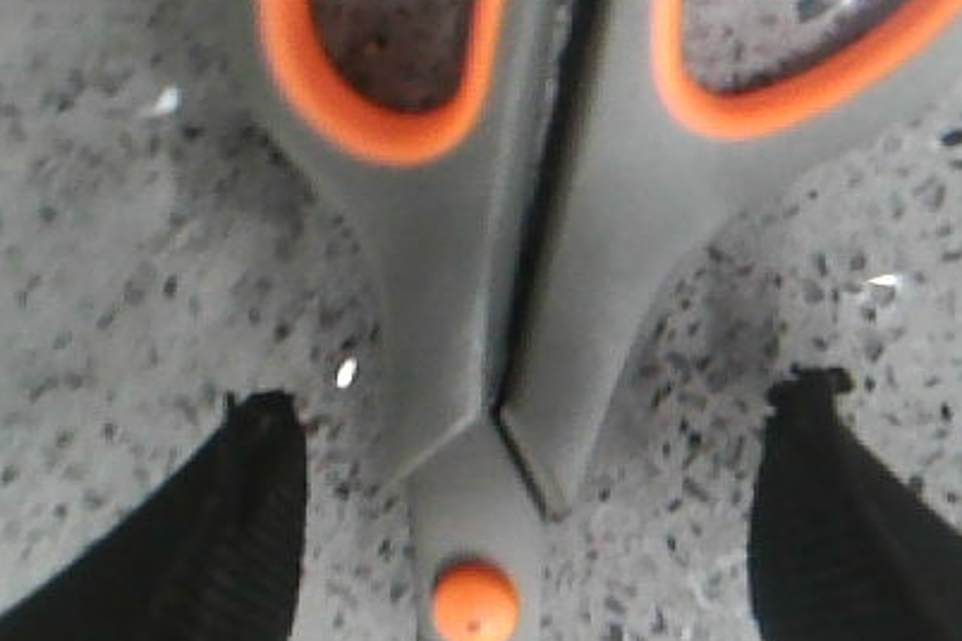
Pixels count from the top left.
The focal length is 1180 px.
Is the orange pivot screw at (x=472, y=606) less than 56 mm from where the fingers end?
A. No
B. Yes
B. Yes
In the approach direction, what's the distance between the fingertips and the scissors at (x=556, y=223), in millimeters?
18 mm
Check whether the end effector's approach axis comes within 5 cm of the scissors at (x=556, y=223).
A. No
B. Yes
B. Yes
